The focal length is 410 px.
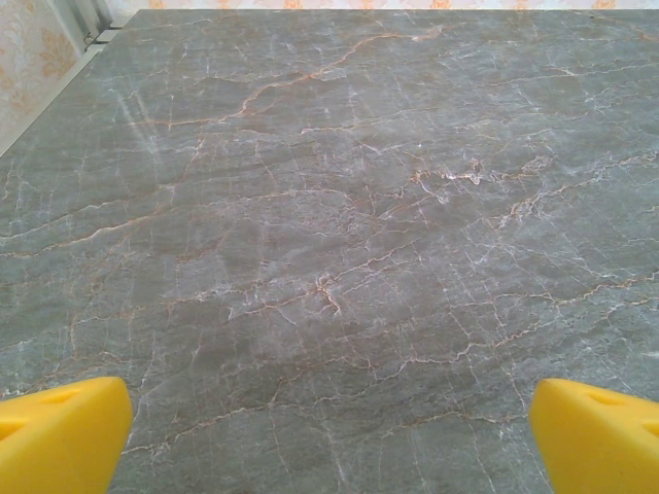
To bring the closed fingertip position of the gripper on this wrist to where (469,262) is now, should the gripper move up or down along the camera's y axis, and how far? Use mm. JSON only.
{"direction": "up", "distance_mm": 28}

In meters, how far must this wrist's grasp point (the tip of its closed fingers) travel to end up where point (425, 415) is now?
0.076

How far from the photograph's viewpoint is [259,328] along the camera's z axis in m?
0.179

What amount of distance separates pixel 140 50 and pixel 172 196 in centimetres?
19.2

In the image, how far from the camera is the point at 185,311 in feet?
0.614

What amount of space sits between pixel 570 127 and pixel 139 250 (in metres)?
0.265

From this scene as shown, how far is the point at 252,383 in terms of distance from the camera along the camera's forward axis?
165 mm

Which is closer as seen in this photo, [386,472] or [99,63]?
[386,472]

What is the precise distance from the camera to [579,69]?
0.288 meters

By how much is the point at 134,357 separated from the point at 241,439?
61mm

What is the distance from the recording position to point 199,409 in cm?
16.0

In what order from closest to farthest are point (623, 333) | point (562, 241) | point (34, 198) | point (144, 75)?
1. point (623, 333)
2. point (562, 241)
3. point (34, 198)
4. point (144, 75)

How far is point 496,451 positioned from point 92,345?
0.172 m

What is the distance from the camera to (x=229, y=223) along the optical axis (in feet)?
0.716

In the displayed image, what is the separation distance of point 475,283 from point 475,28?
255 mm

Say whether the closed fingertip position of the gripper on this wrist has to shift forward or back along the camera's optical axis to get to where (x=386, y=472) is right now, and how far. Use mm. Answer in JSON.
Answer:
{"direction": "forward", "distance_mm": 49}

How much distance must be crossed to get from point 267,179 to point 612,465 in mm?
203

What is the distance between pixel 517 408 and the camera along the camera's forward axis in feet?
0.502

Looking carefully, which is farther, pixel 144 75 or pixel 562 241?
pixel 144 75

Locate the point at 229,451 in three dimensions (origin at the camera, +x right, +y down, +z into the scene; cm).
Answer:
(-3.6, 7.6, 15.0)

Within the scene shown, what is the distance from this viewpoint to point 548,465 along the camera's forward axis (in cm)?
8.9

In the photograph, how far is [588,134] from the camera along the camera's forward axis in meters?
0.246

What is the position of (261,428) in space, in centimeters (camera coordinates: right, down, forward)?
(-2.4, 6.9, 15.4)

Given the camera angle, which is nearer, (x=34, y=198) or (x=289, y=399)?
(x=289, y=399)

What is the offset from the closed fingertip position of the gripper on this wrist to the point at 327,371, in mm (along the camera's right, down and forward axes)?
(0, 16, 72)

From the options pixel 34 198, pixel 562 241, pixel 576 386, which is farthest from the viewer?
pixel 34 198

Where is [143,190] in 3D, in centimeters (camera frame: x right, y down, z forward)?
(-10.7, -3.4, 23.8)
